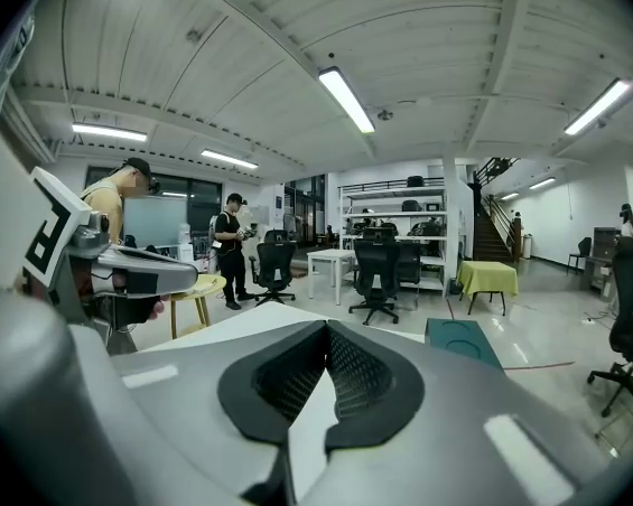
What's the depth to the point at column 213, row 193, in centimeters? 446.1
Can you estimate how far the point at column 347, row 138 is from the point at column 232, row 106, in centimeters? 204.9
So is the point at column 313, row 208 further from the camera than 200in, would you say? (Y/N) Y
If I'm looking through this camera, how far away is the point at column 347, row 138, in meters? 2.748
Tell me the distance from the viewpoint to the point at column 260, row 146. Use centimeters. 302.4
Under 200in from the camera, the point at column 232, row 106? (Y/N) Y
